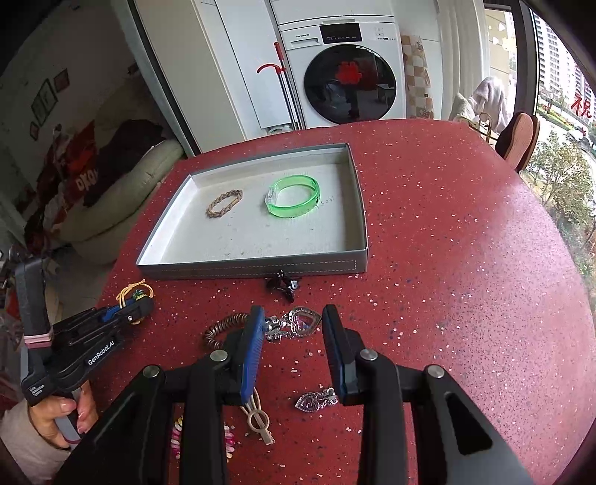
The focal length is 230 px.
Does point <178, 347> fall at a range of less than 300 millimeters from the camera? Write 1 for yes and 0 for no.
1
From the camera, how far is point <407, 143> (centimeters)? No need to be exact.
Its depth is about 35 centimeters.
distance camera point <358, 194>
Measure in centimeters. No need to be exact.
24 centimeters or so.
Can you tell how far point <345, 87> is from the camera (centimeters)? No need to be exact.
Depth: 94 centimeters.
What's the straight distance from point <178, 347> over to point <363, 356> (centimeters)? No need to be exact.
Somewhere around 21 centimeters.
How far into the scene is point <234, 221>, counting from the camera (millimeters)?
The depth is 307 millimeters.
